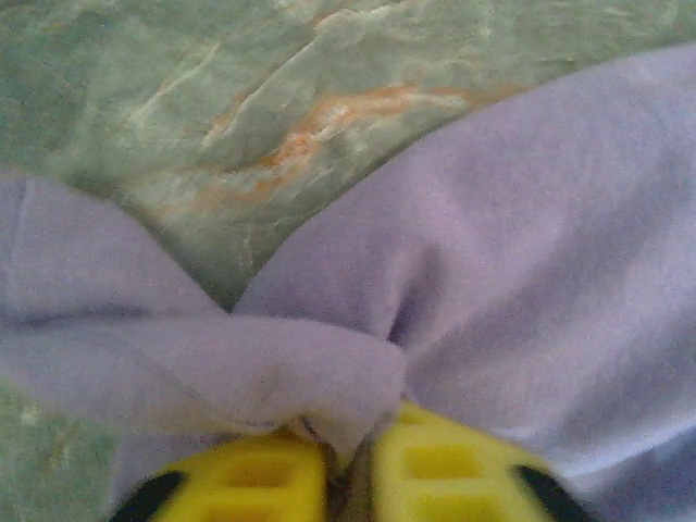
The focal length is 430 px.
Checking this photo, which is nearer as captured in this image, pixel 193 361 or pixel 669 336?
pixel 193 361

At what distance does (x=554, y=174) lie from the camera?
91mm

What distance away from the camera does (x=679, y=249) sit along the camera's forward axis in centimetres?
9.6

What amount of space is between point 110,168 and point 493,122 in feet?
0.26

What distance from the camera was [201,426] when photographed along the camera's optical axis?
7.7 centimetres

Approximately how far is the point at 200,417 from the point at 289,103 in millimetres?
61

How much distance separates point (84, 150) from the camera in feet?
0.27

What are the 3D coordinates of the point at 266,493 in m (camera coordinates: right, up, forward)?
(-0.010, -0.032, 0.058)

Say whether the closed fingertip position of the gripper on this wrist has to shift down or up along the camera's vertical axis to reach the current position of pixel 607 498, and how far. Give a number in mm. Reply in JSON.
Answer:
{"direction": "down", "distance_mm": 29}

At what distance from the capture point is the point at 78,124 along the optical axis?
80mm

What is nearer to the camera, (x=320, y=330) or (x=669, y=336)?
(x=320, y=330)

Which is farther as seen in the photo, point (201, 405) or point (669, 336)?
point (669, 336)

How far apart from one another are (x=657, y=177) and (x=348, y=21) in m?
0.07

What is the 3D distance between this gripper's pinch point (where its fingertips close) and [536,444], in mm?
47

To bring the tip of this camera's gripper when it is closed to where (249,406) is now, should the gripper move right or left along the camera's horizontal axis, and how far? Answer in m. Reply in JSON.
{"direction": "left", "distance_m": 0.017}

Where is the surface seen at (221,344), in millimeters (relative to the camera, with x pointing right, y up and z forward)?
(-21, -14, 75)

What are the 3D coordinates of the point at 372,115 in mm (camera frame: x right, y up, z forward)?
(6, 30, 88)

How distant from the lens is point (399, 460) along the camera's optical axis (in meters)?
0.07

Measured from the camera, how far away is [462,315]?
0.298 ft

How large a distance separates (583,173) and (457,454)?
0.07 metres

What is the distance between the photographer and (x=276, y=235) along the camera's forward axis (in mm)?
90

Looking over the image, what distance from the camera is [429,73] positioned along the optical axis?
88 millimetres

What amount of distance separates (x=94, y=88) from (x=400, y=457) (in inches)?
3.33

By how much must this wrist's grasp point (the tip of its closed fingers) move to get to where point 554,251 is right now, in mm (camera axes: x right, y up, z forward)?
(46, 37, 1)
